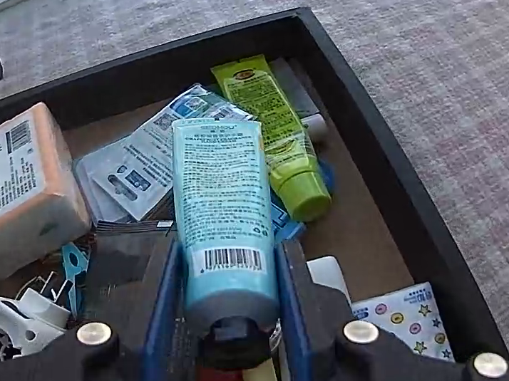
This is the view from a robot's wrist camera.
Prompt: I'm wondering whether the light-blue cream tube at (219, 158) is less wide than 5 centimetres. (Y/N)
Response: Y.

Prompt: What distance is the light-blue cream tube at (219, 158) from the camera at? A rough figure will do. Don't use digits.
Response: Thirteen centimetres.

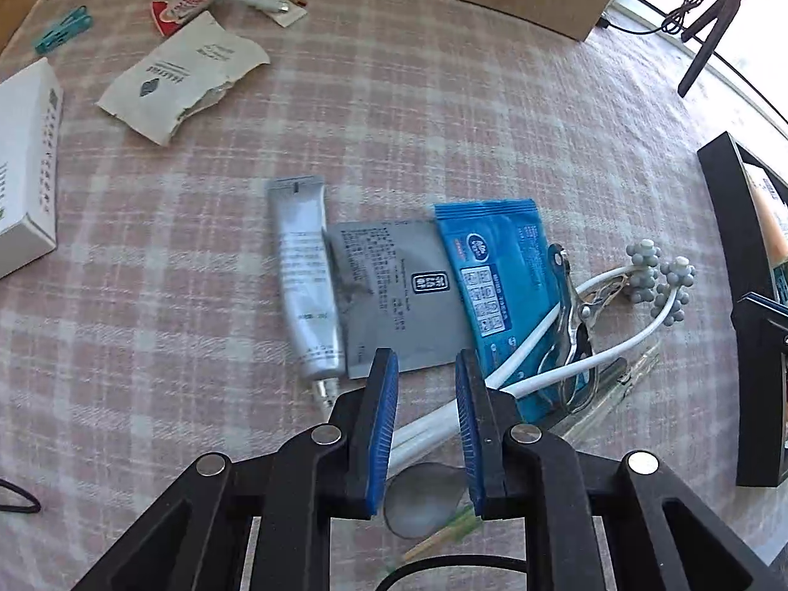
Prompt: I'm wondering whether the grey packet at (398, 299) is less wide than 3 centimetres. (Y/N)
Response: N.

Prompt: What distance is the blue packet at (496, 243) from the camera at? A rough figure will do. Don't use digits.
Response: Twenty centimetres.

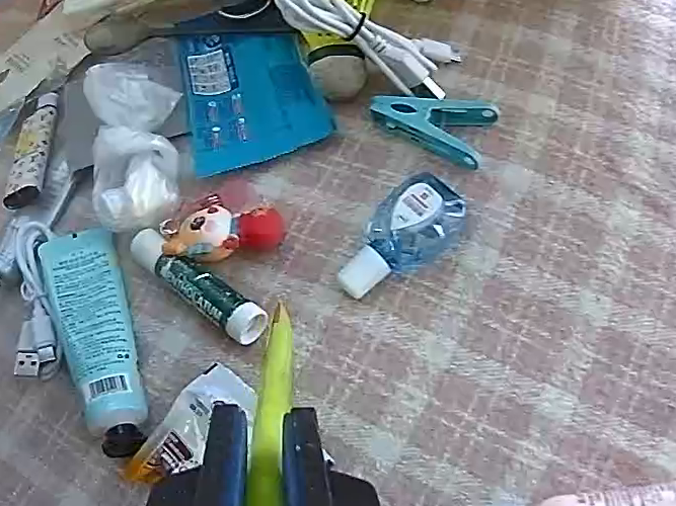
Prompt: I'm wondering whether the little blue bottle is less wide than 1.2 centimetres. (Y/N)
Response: N.

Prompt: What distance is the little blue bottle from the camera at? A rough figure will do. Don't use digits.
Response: Twenty-two centimetres.

